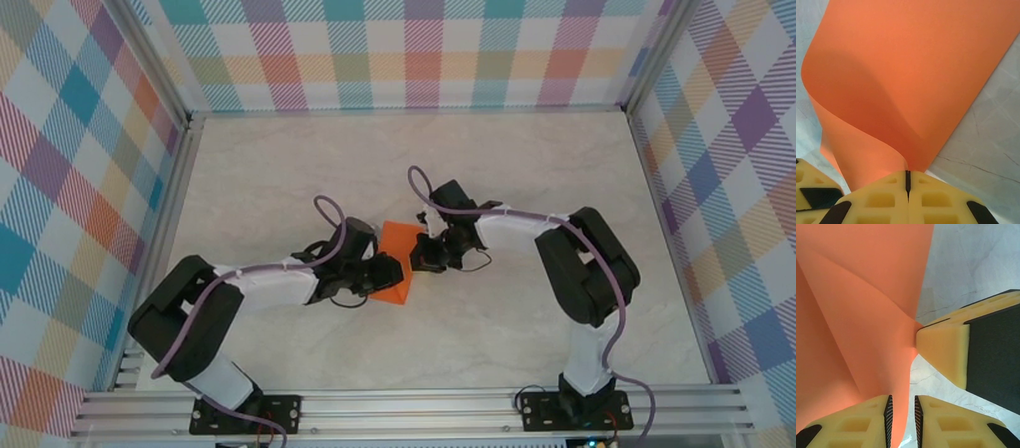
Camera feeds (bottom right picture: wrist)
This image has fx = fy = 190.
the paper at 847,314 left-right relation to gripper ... left
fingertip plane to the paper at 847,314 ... 27 mm
